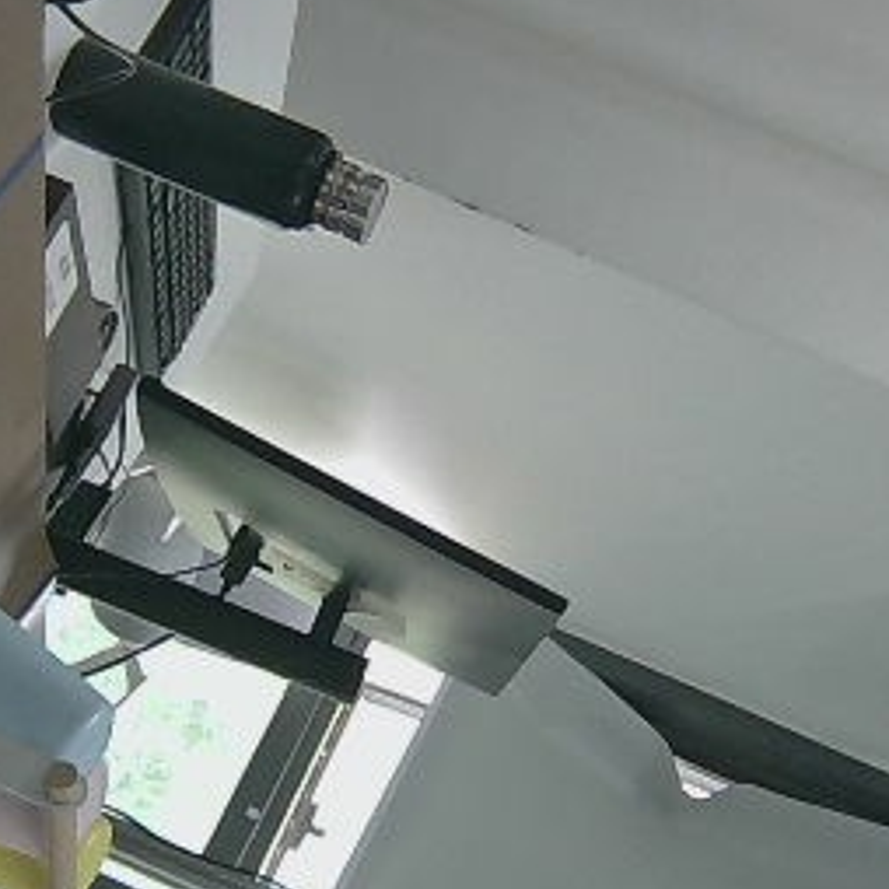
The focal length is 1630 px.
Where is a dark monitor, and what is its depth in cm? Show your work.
Pixel: (351, 554)
Edges: (146, 453), (525, 655)
Span in the image = sqrt((525 - 146)**2 + (655 - 453)**2) = 429 px
Actual span ~ 31.5 cm
Distance = focal length * actual span / span in the image = 1630 * 31.5 / 429 = 119.7 cm
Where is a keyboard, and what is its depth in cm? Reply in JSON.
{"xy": [166, 222], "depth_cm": 137.3}
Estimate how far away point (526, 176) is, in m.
2.447
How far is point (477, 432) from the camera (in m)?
2.805
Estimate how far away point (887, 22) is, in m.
2.660
